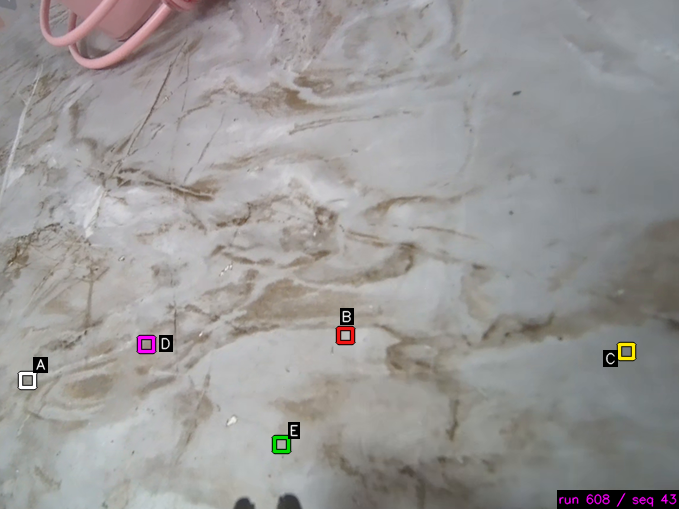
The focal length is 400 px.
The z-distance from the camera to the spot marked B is 5 inches.
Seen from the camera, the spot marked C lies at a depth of 5 inches.
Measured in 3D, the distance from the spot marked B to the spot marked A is 6 inches.
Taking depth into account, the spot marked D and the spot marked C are 6 inches apart.
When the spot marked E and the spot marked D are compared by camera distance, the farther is the spot marked D.
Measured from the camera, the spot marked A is 6 inches away.
